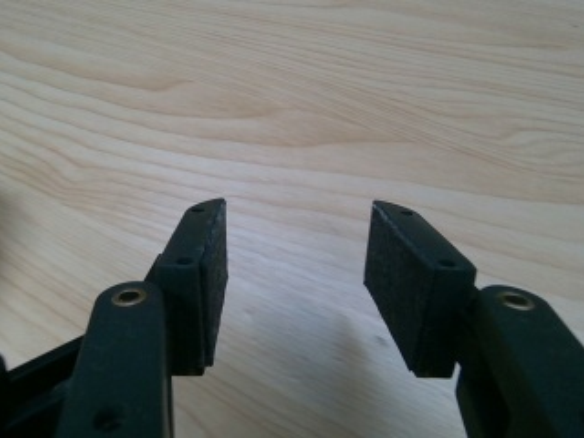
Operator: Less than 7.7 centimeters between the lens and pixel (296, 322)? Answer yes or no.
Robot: no
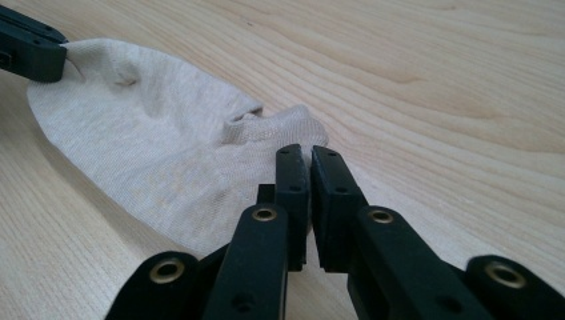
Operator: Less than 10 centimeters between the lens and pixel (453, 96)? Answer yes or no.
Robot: no
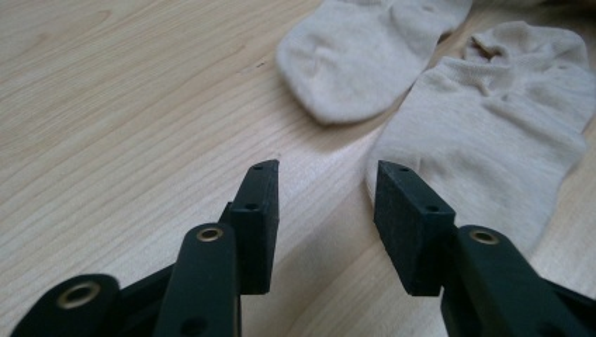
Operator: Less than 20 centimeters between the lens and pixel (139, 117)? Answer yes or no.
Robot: yes
